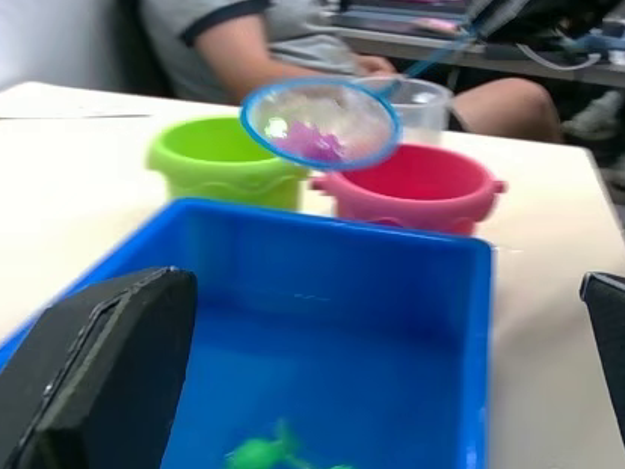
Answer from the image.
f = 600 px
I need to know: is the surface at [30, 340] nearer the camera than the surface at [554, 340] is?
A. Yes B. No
A

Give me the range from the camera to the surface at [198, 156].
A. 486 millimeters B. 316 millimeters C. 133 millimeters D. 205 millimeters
A

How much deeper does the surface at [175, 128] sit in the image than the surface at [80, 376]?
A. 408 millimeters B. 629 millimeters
A

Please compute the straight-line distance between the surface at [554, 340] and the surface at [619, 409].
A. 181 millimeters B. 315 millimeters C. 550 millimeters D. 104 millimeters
B

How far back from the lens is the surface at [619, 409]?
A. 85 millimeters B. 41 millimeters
A

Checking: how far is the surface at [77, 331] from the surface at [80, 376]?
8 millimeters.

